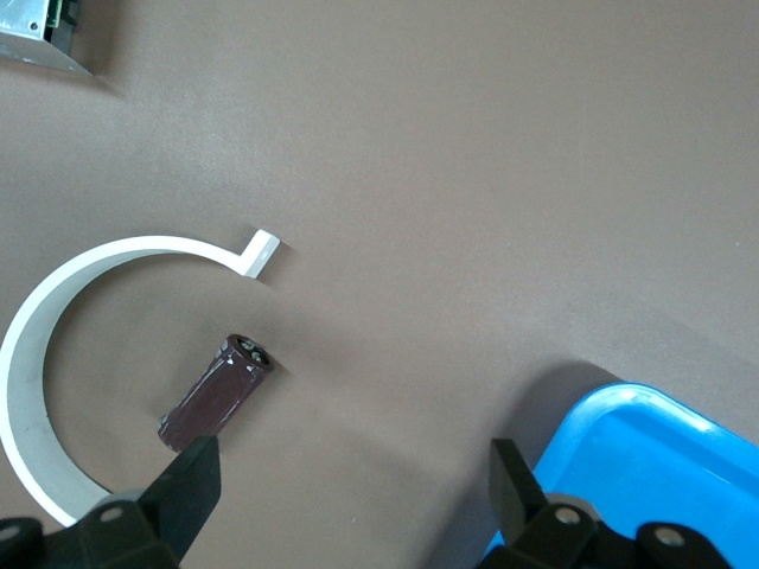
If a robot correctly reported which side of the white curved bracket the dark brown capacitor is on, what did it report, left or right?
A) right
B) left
A

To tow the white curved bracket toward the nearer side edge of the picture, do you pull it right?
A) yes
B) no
B

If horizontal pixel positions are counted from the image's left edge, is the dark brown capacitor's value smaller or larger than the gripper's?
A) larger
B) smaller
B

